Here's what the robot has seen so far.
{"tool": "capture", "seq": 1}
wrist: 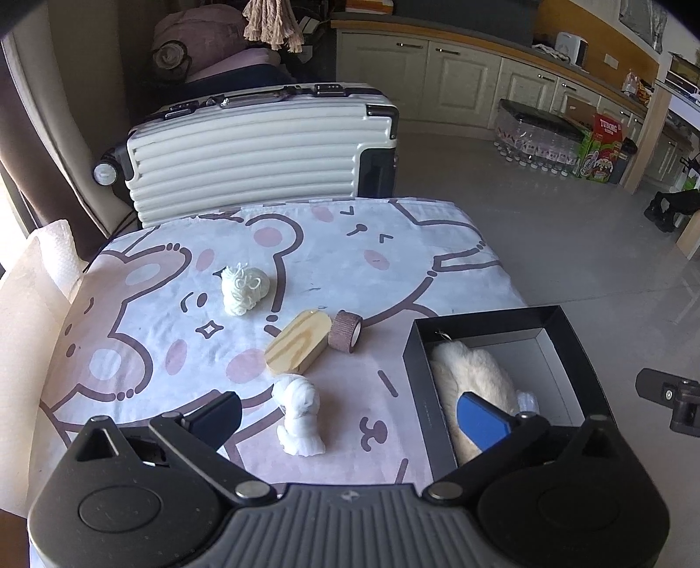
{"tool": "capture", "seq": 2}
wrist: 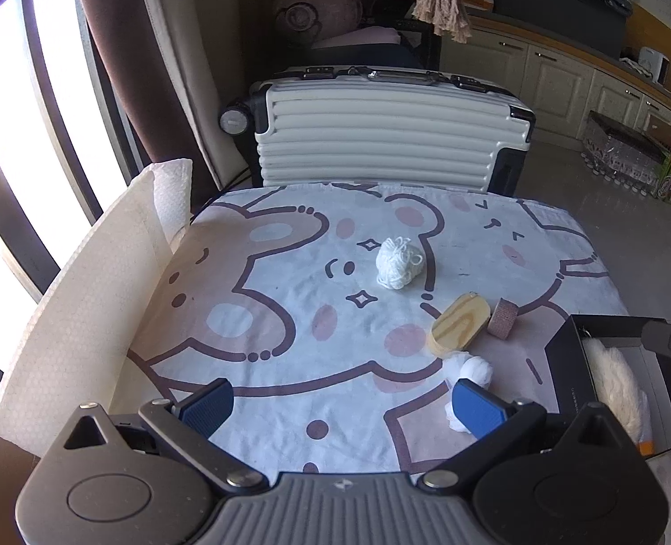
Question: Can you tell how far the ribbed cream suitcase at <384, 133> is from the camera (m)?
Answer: 0.510m

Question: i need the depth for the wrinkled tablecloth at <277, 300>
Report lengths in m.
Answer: 0.408m

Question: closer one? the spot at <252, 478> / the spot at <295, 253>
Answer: The spot at <252, 478>

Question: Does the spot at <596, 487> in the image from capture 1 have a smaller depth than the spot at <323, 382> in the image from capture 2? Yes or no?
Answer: Yes

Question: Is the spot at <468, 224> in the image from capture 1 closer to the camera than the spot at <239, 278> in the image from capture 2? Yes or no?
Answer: No

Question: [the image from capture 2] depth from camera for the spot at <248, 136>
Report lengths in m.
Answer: 0.537m

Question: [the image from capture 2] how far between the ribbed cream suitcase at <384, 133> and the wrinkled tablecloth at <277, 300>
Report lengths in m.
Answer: 0.321m

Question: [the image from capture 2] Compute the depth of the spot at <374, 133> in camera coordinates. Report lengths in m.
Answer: 0.510m

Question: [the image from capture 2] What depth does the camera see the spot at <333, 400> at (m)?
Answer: 0.315m

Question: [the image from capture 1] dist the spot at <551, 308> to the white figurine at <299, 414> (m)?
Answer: 0.316m

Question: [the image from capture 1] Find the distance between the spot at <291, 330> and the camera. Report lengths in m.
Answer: 0.362m

